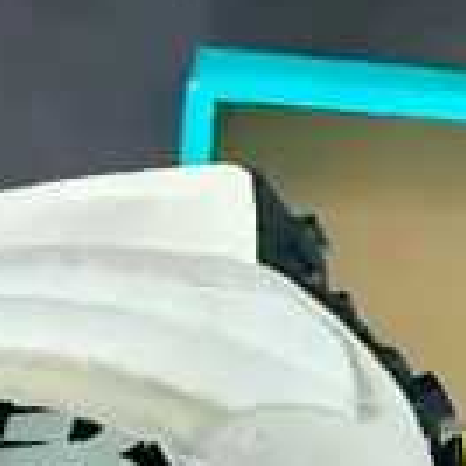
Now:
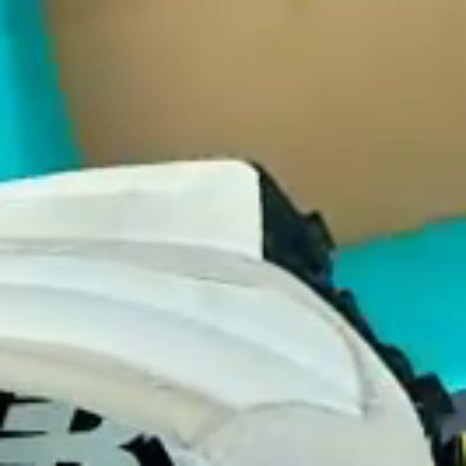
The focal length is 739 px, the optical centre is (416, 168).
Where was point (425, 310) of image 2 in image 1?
out of view
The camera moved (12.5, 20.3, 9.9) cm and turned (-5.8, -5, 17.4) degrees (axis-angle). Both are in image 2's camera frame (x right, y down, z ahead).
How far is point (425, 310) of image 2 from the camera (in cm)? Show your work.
Match in image 1: out of view, so can't triangulate
Depth by eye ≈ 30.9 cm
